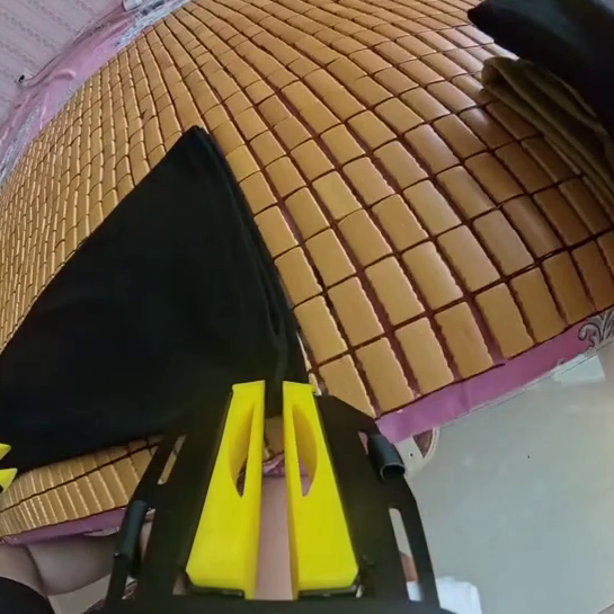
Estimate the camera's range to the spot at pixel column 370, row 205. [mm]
216 mm.
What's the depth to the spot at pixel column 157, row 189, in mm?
281 mm.
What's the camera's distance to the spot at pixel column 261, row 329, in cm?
20.2 cm.
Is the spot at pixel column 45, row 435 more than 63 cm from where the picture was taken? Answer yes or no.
No.
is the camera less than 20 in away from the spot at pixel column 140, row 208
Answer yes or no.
Yes.
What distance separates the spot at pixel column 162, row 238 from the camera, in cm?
26.0 cm.
